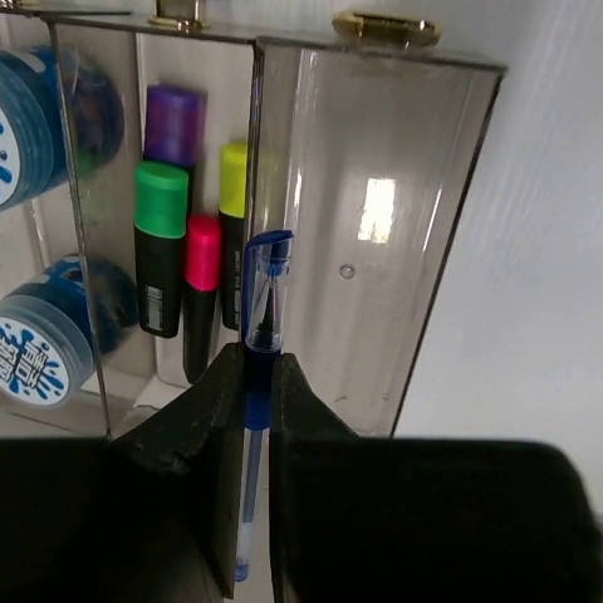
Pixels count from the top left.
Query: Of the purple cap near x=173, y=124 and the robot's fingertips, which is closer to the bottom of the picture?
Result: the robot's fingertips
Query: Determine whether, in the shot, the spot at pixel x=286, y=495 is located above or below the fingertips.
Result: below
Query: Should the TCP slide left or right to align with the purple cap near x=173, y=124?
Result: left
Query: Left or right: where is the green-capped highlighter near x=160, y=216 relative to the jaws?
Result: left
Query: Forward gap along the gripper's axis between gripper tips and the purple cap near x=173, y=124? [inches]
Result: 5.1 in
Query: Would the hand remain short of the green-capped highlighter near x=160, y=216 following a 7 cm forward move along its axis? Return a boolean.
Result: true
